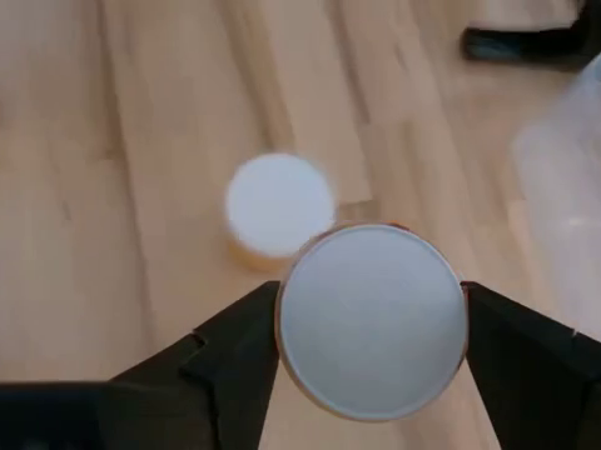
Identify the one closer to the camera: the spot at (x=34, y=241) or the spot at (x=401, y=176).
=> the spot at (x=34, y=241)
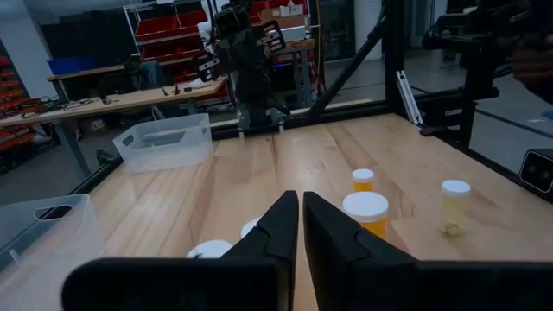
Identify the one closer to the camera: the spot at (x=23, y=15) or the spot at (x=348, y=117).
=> the spot at (x=348, y=117)
